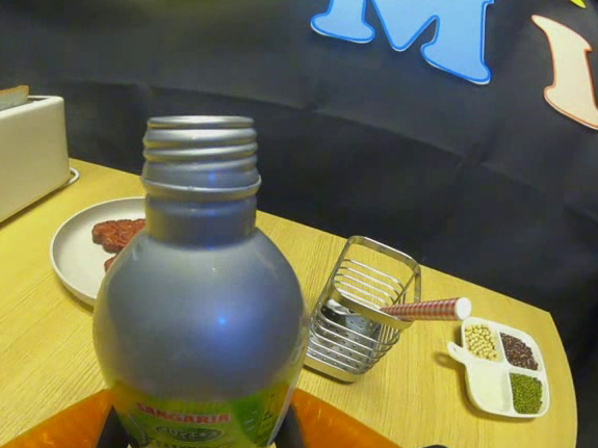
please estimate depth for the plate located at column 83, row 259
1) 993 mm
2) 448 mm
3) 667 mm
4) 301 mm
4) 301 mm
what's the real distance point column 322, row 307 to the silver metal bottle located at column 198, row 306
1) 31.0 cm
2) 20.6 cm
2) 20.6 cm
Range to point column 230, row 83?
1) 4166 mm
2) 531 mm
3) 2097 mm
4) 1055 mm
2) 531 mm
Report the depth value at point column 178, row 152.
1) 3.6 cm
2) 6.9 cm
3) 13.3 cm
2) 6.9 cm
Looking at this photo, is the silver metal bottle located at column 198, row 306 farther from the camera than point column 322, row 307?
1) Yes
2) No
2) No
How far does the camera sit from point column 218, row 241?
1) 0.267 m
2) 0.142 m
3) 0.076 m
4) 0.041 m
3) 0.076 m
